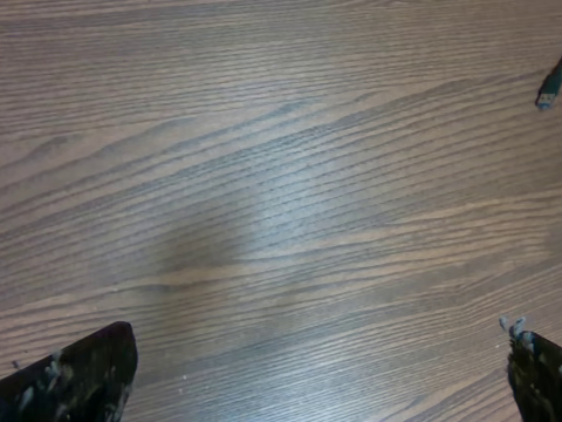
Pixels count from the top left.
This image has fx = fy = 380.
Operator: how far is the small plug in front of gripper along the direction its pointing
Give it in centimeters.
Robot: ~33.5 centimeters.
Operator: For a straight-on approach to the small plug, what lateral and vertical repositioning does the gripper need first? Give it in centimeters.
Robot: 22.5 centimeters to the right / 1.1 centimeters up.
